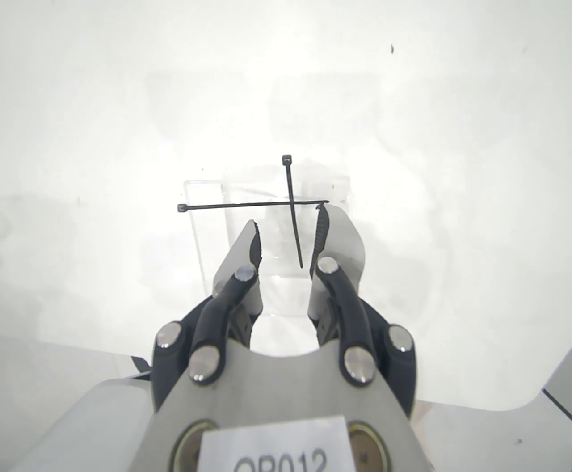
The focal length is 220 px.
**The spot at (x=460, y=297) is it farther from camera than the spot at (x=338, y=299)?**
Yes.

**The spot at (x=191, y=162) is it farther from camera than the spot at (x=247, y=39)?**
Yes.

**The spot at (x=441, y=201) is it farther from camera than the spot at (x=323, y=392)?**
Yes.

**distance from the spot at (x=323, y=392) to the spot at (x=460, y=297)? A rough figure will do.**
17 cm.

